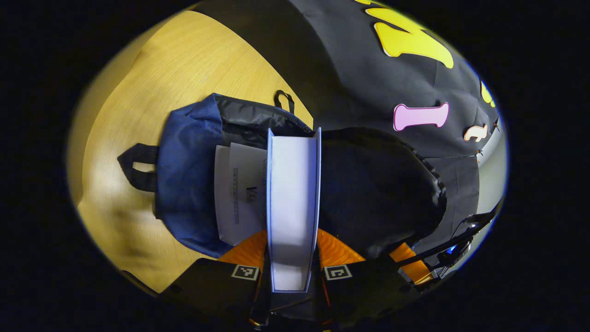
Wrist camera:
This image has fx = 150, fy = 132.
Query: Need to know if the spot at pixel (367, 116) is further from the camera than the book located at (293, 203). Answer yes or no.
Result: yes
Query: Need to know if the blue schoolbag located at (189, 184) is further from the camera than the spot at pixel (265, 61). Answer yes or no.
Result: no
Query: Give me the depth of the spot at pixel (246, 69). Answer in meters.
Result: 0.261 m
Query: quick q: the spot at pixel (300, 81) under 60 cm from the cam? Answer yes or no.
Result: yes
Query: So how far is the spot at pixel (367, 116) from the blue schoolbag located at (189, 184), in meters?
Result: 0.594 m
